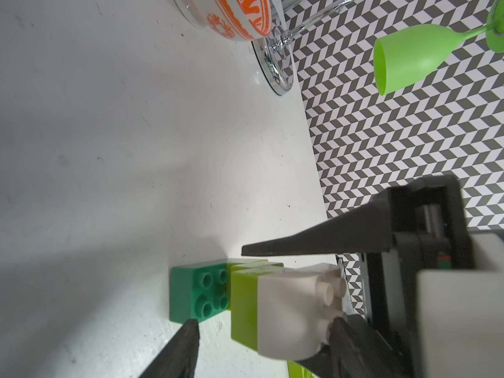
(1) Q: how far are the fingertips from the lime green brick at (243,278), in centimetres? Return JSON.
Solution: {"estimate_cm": 2.0}
